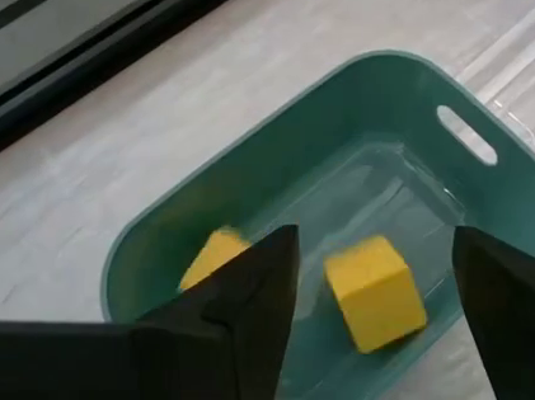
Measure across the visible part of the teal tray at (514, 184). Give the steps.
Real size ≈ 10.9 cm
Edge pixels: (238, 140), (424, 352)
Size in the image = √((424 − 238)² + (352 − 140)²) = 282 px
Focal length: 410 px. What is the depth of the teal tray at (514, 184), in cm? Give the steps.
Distance from the camera = focal length × real size ÷ size in the image = 410 × 10.9 ÷ 282 = 15.8 cm
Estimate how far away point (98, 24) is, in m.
0.244
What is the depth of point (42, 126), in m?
0.241
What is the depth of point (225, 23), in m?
0.261
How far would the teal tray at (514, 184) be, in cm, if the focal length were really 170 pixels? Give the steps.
Distance from the camera = focal length × real size ÷ size in the image = 170 × 10.9 ÷ 282 = 6.6 cm
